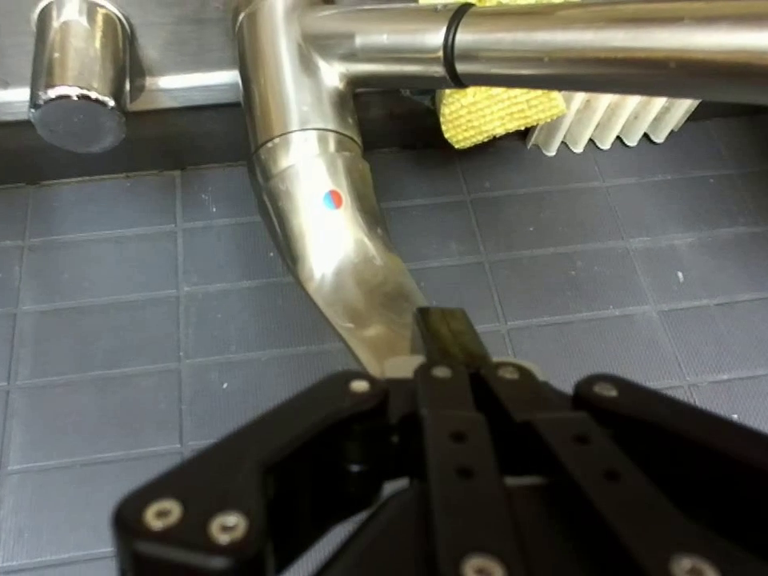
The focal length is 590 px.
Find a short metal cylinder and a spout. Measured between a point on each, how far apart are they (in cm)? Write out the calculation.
Short metal cylinder: at (83, 33), depth ≈ 27.7 cm
Spout: at (310, 169), depth ≈ 24.0 cm
Difference in the image plane ≈ 13.1 cm
Depth difference = 27.7 − 24.0 = 3.7 cm
Total distance = √(difference in the image plane² + depth difference²) = √(13.1² + 3.7²) = 13.6 cm
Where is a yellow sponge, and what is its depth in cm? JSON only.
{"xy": [485, 113], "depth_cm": 33.5}
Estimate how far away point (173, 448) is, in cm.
32.2
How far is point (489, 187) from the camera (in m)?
0.408
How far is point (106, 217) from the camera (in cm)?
39.4
